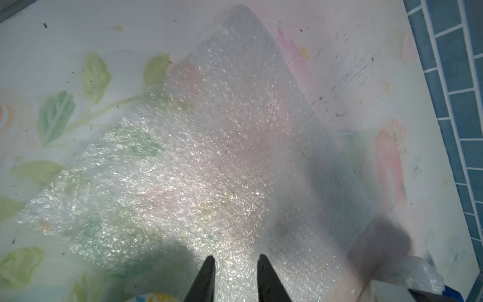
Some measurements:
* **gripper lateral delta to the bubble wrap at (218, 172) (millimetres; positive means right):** -22
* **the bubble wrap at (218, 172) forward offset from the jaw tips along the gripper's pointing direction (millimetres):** 118
